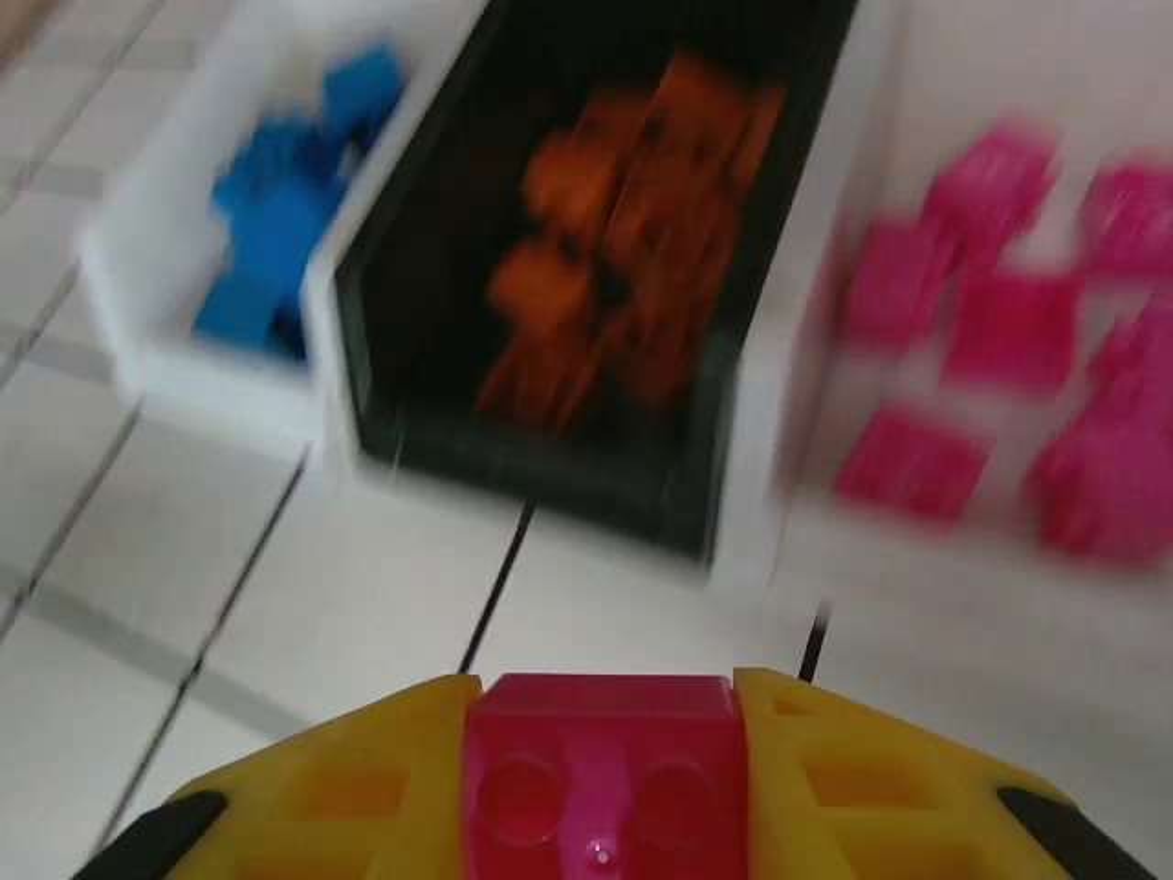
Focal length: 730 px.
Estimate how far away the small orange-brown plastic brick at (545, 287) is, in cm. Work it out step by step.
Actual size: about 2.9 cm
Endpoints: (514, 322), (572, 260)
Size in pixels = sqrt((572 - 514)^2 + (322 - 260)^2) = 85 px
Depth = focal length * actual size / size in pixels = 730 * 2.9 / 85 = 24.9 cm
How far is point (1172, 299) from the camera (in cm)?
20.4
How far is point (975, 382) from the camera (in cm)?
20.5
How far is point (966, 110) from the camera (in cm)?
21.5
